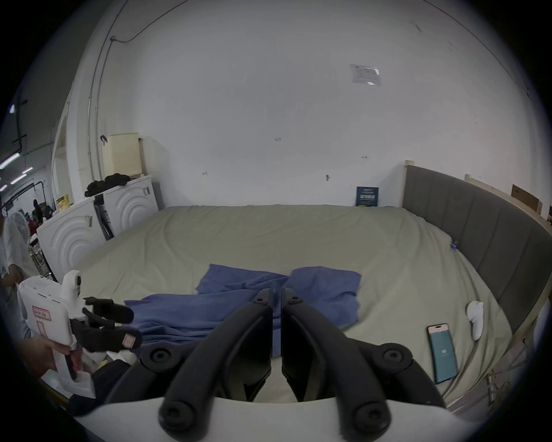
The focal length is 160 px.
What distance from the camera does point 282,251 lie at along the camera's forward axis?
61.7cm

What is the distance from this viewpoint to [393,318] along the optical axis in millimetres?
290

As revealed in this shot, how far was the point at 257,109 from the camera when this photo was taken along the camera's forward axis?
998mm

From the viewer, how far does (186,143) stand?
1.187 metres

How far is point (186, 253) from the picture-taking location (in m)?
0.625

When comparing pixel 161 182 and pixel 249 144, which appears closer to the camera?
pixel 249 144

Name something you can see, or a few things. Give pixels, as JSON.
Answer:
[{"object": "phone", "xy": [442, 352]}, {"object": "grey padded headboard", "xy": [477, 227]}]

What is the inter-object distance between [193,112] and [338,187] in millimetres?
1340

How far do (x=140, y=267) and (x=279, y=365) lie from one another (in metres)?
0.660

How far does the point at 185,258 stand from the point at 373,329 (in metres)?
0.678

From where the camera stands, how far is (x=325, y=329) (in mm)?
61

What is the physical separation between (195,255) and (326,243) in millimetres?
541

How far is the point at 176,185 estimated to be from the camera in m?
1.370

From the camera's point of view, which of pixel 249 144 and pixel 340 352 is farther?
pixel 249 144

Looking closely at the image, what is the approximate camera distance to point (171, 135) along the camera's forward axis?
46.18 inches

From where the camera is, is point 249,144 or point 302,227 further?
point 249,144

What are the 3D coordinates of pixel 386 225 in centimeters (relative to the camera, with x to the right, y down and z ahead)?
(56.8, 2.0, 71.5)

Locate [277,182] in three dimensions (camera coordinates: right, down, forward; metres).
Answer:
(0.013, -0.289, 1.189)
